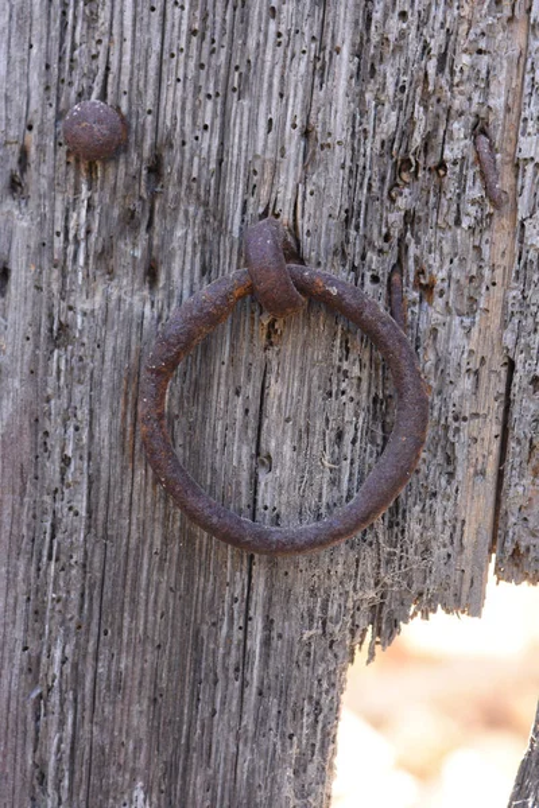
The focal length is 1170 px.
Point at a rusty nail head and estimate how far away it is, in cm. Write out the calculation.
Location: (94, 129)
Edges: (64, 124), (125, 136)
Span in the image = sqrt((125 - 64)**2 + (136 - 124)**2) = 62 px
Real span ~ 2.0 cm
Distance from the camera = focal length * real span / span in the image = 1170 * 2.0 / 62 = 37.7 cm
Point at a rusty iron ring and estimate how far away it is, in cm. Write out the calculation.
Location: (379, 476)
Edges: (142, 381), (422, 446)
Span in the image = sqrt((422 - 142)**2 + (446 - 381)**2) = 287 px
Real span ~ 9.1 cm
Distance from the camera = focal length * real span / span in the image = 1170 * 9.1 / 287 = 37.1 cm
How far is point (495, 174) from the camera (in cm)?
37.7
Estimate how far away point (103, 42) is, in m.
0.369
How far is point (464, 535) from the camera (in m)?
0.396
